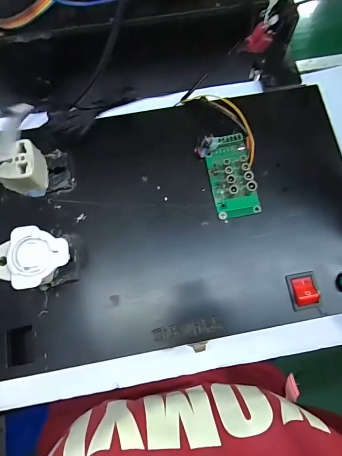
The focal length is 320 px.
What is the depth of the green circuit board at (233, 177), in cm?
29.9
